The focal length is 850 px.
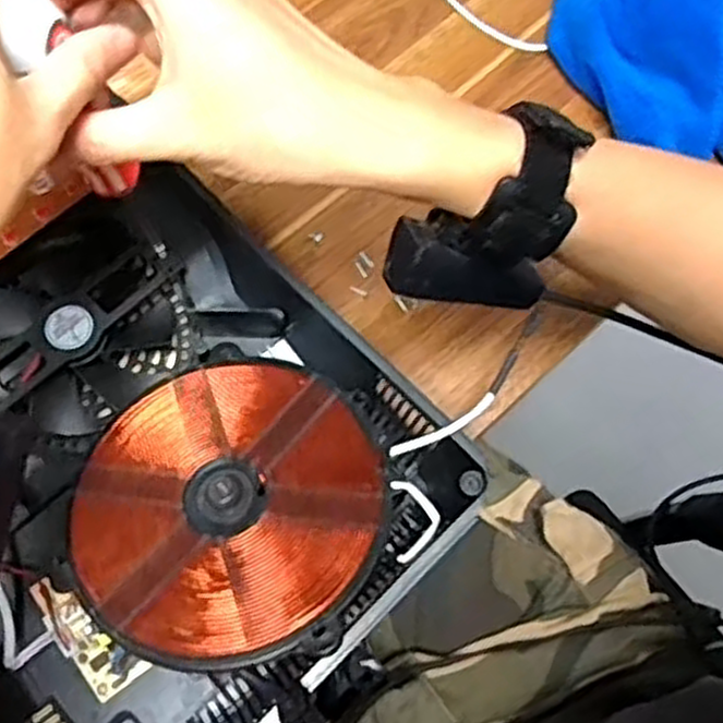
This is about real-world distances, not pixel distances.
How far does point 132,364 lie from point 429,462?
17.7 cm

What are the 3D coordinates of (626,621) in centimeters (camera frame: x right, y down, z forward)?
(19.2, 18.8, 61.1)

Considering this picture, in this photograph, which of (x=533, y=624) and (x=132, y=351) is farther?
(x=533, y=624)

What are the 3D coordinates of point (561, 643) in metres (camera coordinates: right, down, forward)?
(0.143, 0.203, 0.608)

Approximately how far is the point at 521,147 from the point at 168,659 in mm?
264

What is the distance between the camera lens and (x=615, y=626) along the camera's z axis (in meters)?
0.599

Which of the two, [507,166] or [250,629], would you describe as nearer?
[507,166]

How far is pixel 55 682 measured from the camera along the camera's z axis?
0.437m

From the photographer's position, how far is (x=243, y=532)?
1.331ft

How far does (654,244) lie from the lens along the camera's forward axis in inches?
13.27

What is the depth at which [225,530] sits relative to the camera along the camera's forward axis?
1.341 feet

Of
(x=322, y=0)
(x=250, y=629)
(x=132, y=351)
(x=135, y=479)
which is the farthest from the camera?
(x=322, y=0)

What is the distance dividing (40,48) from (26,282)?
211mm

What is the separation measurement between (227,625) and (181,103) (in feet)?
0.735

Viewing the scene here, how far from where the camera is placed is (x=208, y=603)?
0.387 meters

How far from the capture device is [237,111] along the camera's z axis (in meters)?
0.312

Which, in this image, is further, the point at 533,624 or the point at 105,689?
the point at 533,624

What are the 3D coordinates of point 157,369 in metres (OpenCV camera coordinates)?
(-0.116, 0.005, 0.486)

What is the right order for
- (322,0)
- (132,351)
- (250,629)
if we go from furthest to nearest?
(322,0) → (132,351) → (250,629)

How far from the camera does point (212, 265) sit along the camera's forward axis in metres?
0.500

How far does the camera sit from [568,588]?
628 mm

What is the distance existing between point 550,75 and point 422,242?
26.9 centimetres

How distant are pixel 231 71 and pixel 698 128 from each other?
1.097 feet
